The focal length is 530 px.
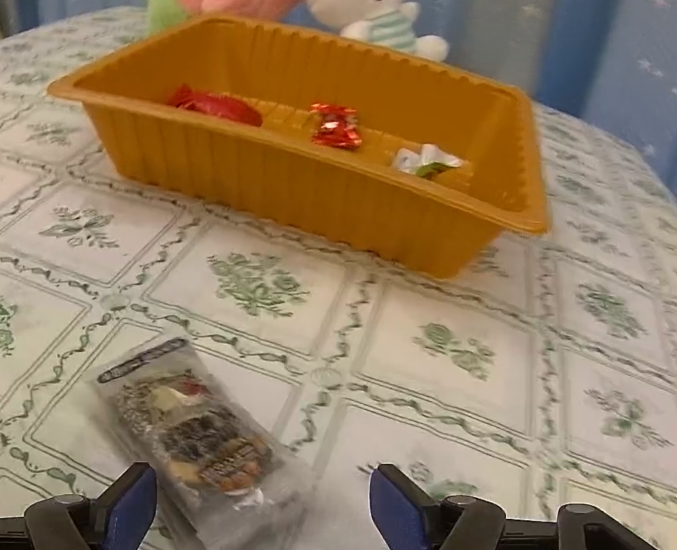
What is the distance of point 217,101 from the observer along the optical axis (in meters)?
0.348

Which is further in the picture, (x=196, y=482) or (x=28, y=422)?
(x=28, y=422)

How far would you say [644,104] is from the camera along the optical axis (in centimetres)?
66.7

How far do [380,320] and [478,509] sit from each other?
0.168 m

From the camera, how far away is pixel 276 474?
15.7cm

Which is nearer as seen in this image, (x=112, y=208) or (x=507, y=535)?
(x=507, y=535)

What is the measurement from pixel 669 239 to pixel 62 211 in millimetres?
471

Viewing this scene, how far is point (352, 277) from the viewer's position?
0.276m

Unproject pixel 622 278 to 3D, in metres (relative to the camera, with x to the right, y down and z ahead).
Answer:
(0.200, -0.003, 0.344)

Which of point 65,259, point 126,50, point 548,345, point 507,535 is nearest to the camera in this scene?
point 507,535

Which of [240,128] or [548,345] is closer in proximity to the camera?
[240,128]

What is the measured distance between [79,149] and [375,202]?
213 millimetres

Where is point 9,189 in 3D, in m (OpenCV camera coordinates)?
(-0.198, -0.058, 0.286)

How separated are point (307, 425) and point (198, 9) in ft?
1.401

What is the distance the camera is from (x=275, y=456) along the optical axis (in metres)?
0.162

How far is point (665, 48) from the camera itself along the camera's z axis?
24.05 inches

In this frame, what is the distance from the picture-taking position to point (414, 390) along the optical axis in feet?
0.734

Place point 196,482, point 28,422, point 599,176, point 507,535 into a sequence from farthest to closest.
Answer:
1. point 599,176
2. point 28,422
3. point 196,482
4. point 507,535

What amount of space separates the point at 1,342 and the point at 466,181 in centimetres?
32.2

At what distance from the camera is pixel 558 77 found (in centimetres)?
71.9

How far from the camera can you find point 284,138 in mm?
247

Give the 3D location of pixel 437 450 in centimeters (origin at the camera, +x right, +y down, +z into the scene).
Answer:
(4.0, 6.7, 20.2)

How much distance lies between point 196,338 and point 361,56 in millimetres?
278
